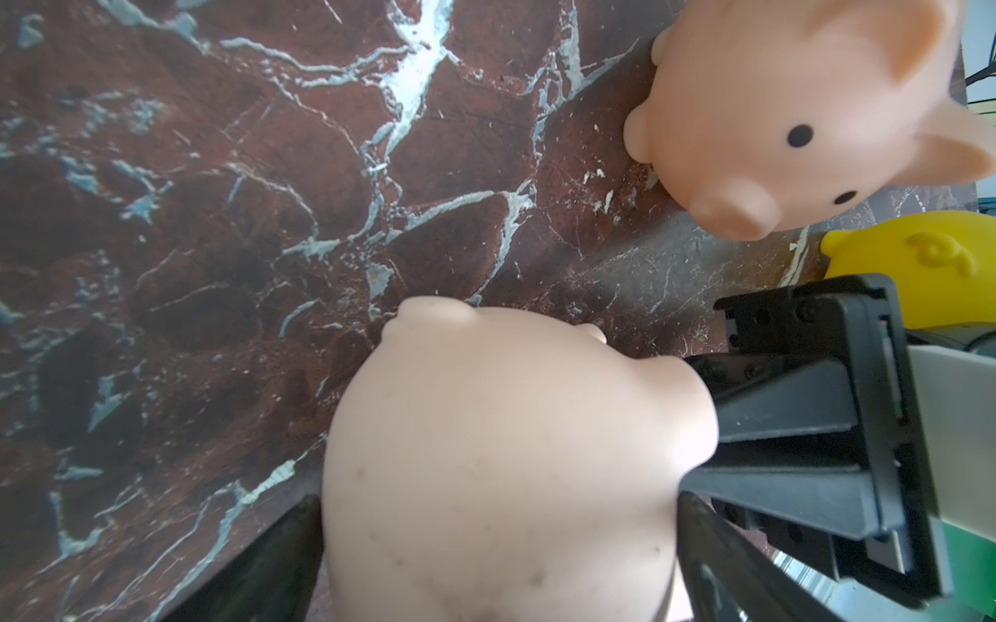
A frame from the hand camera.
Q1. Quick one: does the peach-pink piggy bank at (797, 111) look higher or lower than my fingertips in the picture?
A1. higher

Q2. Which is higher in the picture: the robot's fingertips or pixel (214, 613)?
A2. the robot's fingertips

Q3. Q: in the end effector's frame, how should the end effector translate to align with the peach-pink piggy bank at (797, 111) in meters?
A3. right: 0.103 meters and up: 0.091 meters

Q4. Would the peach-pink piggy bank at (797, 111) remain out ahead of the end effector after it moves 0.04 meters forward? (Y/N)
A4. Y

